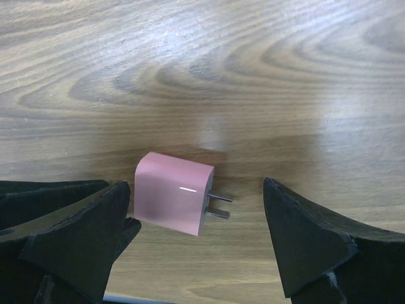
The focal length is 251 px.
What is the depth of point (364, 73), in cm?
12.1
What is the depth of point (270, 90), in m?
0.134
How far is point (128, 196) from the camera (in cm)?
15.2
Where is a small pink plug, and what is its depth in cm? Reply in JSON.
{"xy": [174, 201], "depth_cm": 14.3}
